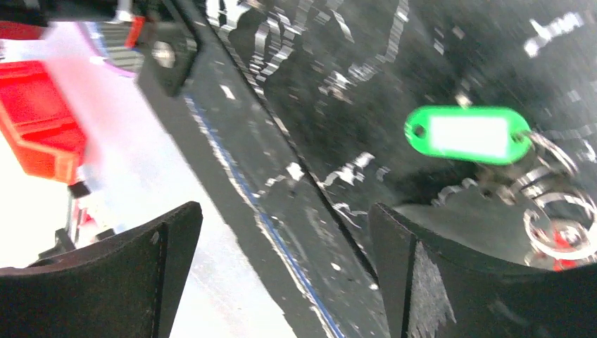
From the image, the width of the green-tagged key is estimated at 0.9 in.
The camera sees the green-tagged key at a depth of 5.0 in.
